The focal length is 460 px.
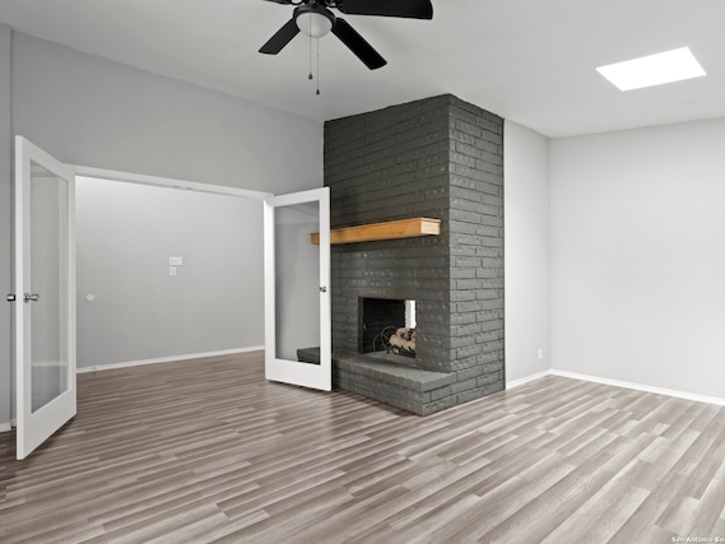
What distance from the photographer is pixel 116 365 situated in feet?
19.8

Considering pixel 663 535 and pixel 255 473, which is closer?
pixel 663 535

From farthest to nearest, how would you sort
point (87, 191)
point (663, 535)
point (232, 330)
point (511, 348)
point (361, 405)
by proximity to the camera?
point (232, 330) → point (87, 191) → point (511, 348) → point (361, 405) → point (663, 535)

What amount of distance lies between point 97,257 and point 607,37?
605cm

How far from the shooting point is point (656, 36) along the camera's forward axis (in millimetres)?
2981

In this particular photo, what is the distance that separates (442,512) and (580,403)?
2.52m

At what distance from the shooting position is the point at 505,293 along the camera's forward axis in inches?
188

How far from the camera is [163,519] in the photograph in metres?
2.22

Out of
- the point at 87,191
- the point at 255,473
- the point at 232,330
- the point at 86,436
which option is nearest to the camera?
the point at 255,473

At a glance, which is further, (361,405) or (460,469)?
(361,405)

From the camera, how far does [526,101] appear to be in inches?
167

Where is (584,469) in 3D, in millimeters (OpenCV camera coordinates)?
(1361, 1212, 2774)

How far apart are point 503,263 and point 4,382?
4356 millimetres

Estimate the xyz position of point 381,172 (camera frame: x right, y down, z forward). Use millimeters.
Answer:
(196, -1008, 4637)

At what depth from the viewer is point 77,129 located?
3631 millimetres

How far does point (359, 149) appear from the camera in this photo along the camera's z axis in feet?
15.9

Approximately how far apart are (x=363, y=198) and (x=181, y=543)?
11.5 feet

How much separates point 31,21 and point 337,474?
11.9 feet

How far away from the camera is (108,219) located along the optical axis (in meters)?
6.13

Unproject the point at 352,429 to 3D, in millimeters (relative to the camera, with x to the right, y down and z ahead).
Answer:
(-75, 1196, 3464)

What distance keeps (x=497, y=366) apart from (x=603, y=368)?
1.39 meters

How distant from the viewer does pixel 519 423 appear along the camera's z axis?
3617 mm

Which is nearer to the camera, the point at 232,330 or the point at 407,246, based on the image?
the point at 407,246
